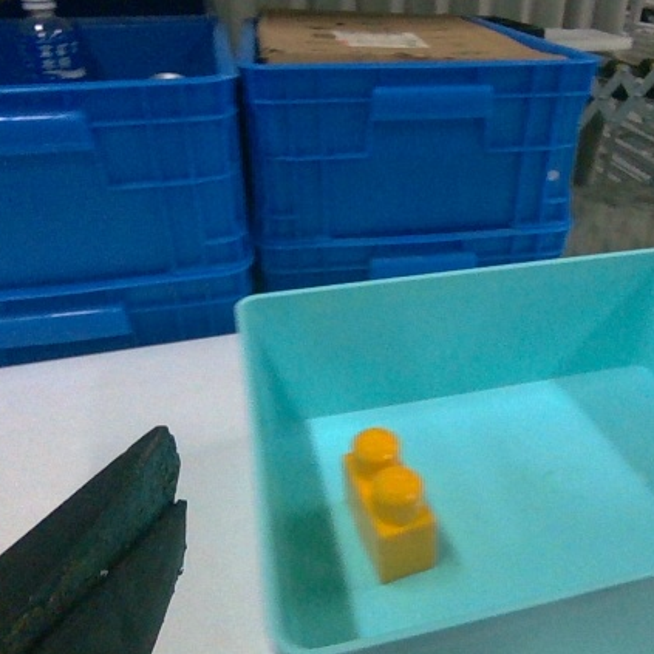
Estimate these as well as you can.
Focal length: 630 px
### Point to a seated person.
No seated person in this image.

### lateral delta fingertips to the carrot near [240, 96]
Not found.

